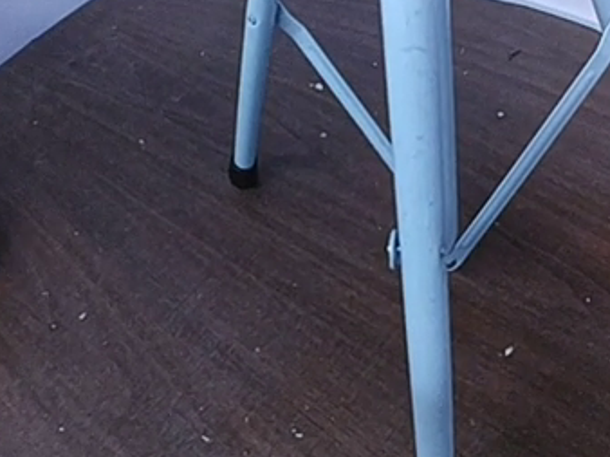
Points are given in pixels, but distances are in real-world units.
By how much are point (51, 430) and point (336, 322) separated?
17.6cm

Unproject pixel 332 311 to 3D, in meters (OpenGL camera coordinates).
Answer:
(0.015, -0.045, -0.332)

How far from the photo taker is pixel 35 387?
0.339 metres

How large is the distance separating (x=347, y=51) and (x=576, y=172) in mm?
214

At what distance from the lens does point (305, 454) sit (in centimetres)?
28.4

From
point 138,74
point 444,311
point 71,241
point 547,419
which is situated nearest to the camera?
point 444,311

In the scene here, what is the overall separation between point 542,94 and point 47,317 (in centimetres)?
36.9

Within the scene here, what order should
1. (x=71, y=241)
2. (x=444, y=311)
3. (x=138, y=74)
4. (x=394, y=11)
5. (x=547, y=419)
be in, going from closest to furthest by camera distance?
(x=394, y=11) < (x=444, y=311) < (x=547, y=419) < (x=71, y=241) < (x=138, y=74)

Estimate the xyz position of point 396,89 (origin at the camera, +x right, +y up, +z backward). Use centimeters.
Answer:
(2.2, 3.4, -14.7)

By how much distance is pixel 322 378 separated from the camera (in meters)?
0.308

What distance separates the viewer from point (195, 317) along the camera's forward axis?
0.348 m

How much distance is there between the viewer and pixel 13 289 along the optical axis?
0.391m

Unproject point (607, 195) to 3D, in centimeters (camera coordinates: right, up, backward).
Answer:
(18.2, 1.9, -33.9)

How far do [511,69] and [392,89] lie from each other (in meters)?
0.322

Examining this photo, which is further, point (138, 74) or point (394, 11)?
point (138, 74)

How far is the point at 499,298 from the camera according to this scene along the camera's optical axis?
314 millimetres

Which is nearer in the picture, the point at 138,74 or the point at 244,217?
the point at 244,217

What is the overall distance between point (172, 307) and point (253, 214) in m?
0.080

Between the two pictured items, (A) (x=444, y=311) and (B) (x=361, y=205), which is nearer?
(A) (x=444, y=311)

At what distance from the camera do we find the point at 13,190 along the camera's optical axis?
1.504ft

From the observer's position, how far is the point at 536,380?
0.280m

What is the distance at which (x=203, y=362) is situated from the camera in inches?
12.92

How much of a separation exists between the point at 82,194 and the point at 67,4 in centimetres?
36.8
